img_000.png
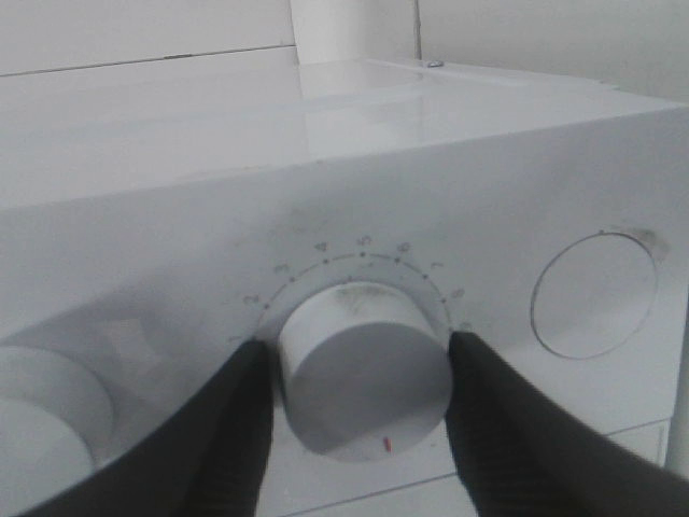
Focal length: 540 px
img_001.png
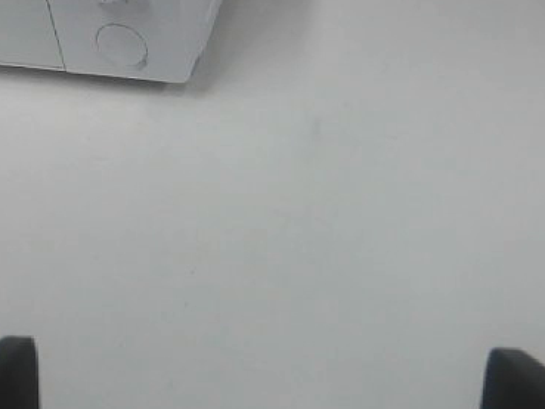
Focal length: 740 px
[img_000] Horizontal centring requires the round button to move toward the left.
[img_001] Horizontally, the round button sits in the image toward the left.
